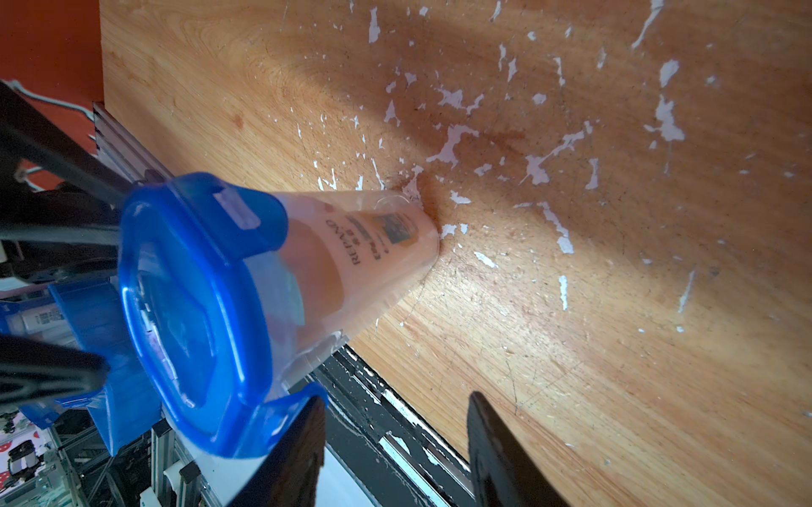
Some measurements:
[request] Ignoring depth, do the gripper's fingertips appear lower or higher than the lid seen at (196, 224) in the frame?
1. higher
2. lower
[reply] 2
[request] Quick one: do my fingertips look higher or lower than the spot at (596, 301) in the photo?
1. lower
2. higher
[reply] 1
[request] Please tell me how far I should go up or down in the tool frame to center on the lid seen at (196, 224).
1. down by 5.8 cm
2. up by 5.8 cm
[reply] 2
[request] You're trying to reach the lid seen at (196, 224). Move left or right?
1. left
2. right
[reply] 1
